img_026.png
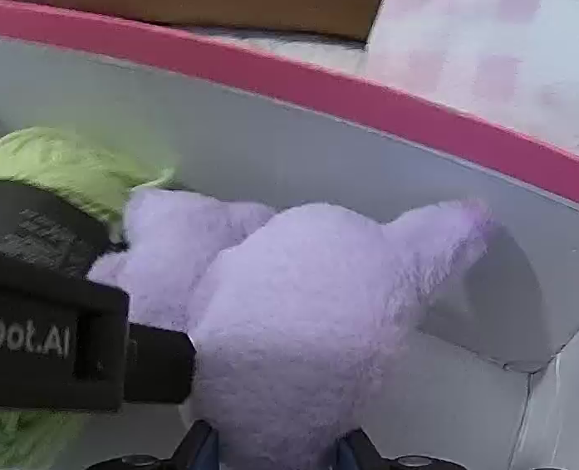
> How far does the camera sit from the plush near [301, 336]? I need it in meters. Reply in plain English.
0.126 m or so.
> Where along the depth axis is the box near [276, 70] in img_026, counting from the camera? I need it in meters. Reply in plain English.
It's roughly 0.170 m from the lens.
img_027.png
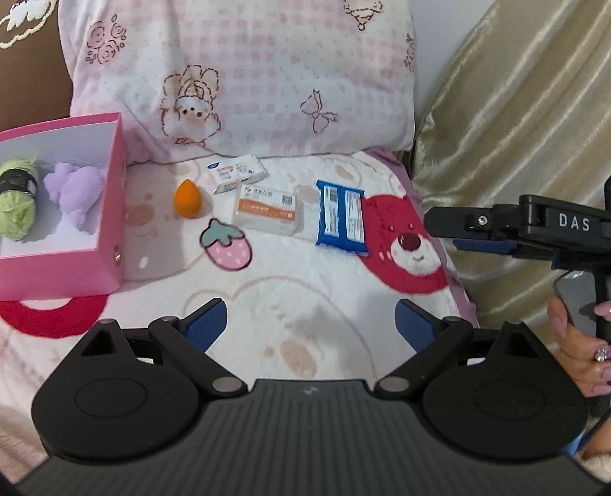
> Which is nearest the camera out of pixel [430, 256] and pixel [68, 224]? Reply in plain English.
The closer one is pixel [68, 224].
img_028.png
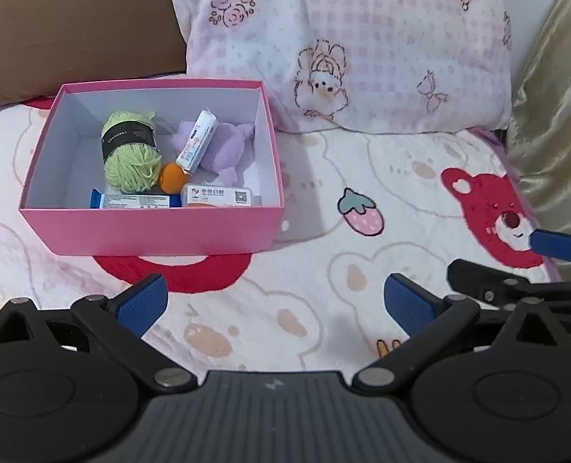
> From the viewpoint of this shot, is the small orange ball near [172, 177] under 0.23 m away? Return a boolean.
false
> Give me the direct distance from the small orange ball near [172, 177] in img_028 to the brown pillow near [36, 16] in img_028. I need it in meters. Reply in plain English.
roughly 0.371 m
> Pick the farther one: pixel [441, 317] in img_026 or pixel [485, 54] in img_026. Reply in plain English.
Farther: pixel [441, 317] in img_026
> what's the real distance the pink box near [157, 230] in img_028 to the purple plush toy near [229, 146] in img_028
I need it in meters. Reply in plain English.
Estimated: 0.173 m.
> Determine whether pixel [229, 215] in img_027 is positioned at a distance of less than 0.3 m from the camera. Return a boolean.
false
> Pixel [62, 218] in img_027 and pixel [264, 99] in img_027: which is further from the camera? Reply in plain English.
Pixel [264, 99] in img_027 is the farther one.
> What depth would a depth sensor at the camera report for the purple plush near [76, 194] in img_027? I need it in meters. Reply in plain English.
Around 0.283 m.
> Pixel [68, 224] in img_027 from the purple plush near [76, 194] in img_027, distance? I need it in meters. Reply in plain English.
It's about 0.047 m.
